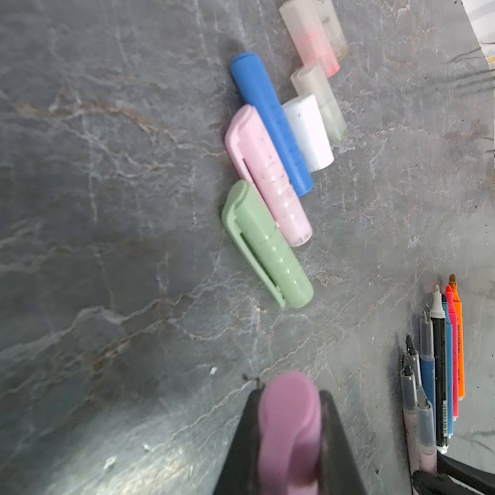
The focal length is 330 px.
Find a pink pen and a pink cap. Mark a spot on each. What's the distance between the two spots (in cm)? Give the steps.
Pink pen: at (252, 153), depth ≈ 12.4 cm
Pink cap: at (289, 410), depth ≈ 7.7 cm
Gap across the image ≈ 6.5 cm
Depth gap = 12.4 - 7.7 = 4.7 cm
Straight-line distance = √(gap across the image² + depth gap²) = √(6.5² + 4.7²) = 8.0 cm
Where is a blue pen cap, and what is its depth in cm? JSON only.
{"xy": [249, 72], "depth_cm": 12.2}
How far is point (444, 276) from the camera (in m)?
0.348
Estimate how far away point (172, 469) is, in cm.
10.4
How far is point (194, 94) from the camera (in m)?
0.115
